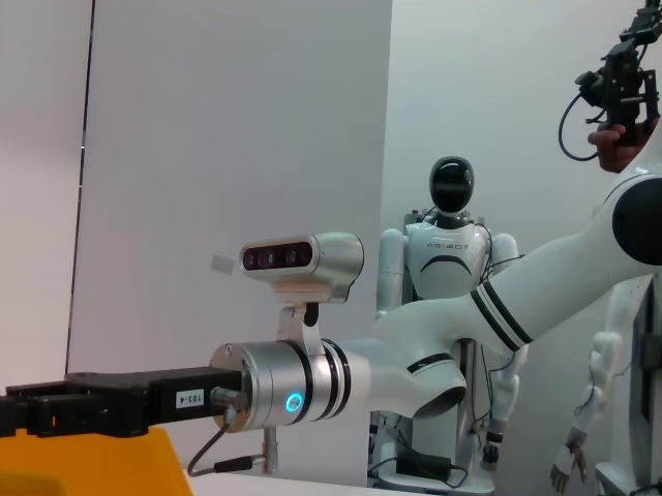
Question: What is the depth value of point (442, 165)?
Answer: roughly 215.5 cm

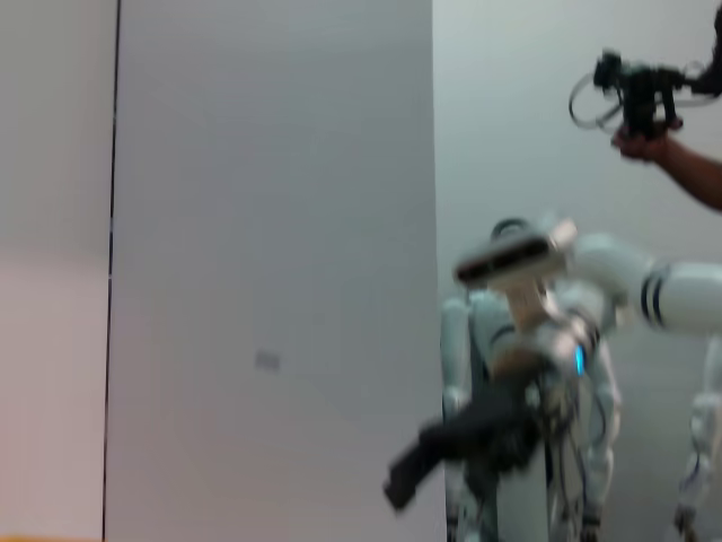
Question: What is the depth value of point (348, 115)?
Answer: roughly 83.0 cm

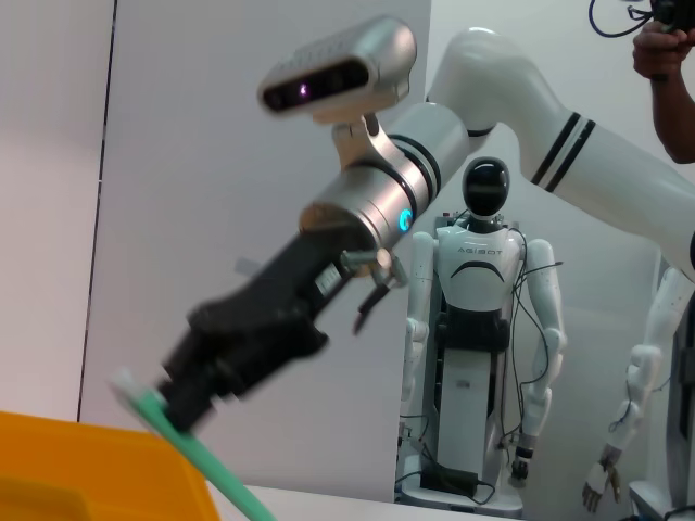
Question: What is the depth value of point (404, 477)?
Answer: roughly 245.8 cm

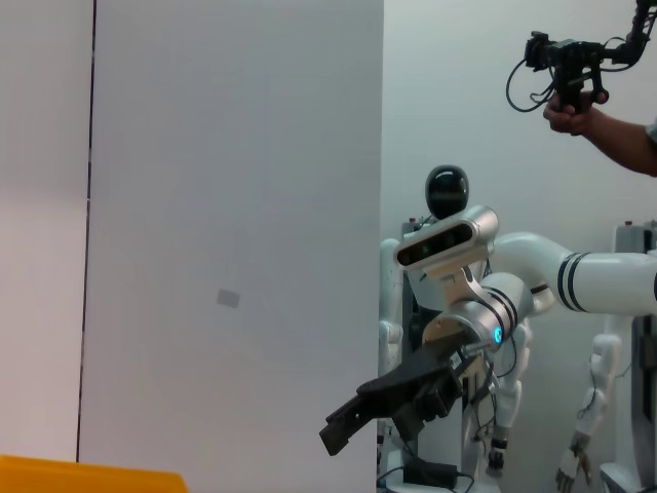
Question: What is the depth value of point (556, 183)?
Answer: roughly 258.4 cm

